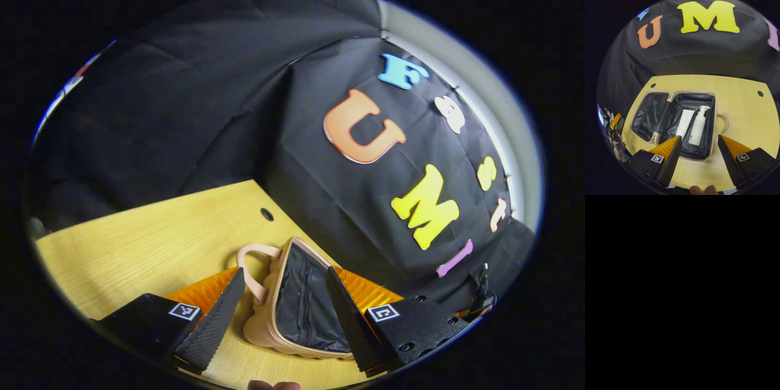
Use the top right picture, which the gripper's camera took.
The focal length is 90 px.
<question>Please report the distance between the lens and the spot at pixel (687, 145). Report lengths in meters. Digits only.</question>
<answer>0.295</answer>
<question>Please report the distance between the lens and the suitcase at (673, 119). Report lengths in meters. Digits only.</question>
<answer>0.404</answer>
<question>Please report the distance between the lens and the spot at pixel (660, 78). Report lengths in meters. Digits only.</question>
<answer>0.758</answer>
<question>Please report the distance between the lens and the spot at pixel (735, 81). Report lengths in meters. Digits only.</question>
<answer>0.521</answer>
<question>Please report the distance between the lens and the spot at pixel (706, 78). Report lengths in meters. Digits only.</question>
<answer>0.603</answer>
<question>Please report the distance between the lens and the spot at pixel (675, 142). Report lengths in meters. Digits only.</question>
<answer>0.118</answer>
